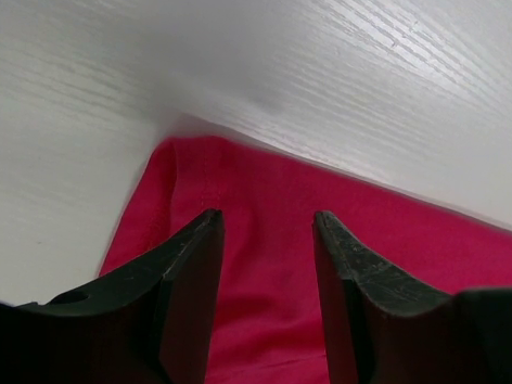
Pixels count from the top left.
Where is the crimson cloth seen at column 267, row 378 left-right relative to the gripper fingers, and how far (millimetres)?
Left: 4 mm
